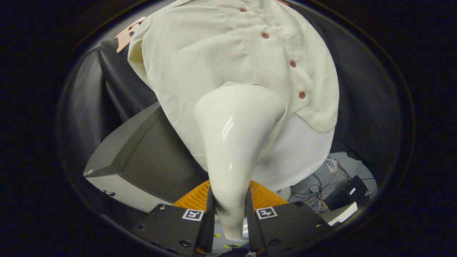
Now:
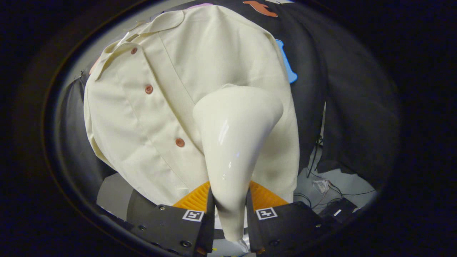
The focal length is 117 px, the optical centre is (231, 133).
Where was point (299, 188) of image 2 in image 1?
hidden
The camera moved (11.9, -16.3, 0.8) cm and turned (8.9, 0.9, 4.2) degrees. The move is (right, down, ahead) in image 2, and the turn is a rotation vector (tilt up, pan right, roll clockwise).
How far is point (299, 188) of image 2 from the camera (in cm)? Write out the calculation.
Match in image 1: hidden, so can't triangulate
Depth by eye: about 87.7 cm
